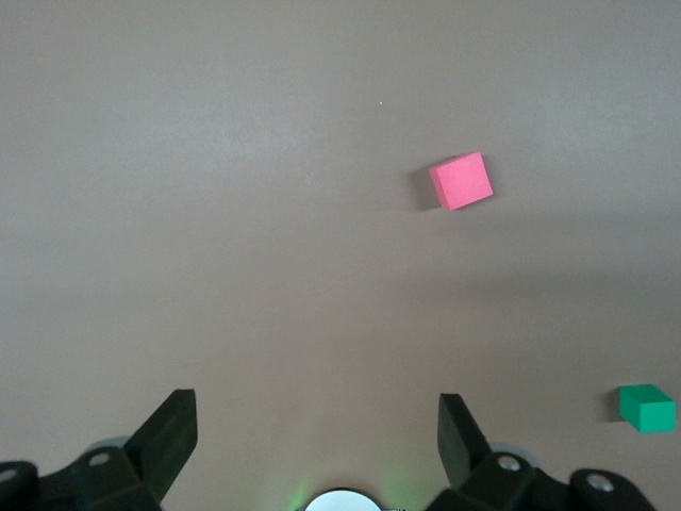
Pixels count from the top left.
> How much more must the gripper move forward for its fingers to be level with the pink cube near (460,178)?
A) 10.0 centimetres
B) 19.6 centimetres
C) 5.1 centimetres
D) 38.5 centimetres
D
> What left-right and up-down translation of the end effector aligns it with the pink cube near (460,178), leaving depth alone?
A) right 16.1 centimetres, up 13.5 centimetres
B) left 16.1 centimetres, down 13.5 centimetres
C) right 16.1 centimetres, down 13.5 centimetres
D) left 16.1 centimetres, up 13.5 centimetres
A
